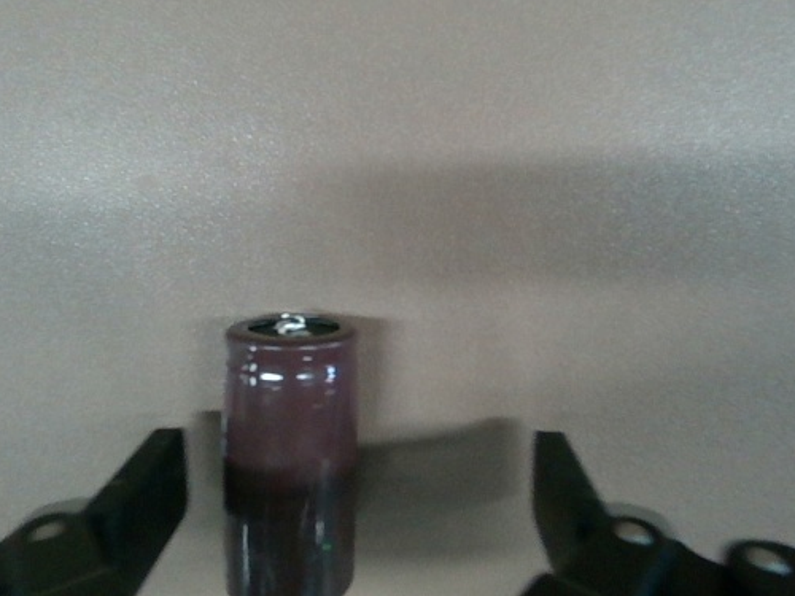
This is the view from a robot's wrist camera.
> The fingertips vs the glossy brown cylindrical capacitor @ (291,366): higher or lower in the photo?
lower
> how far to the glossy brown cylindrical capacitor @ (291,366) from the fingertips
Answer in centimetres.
5.0
